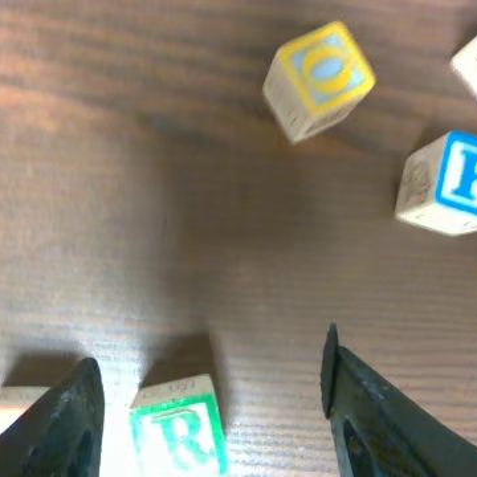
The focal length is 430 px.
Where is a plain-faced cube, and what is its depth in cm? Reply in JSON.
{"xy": [175, 418], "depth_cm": 14.3}
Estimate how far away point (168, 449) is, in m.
0.14
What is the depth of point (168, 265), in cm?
18.0
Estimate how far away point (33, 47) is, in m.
0.19
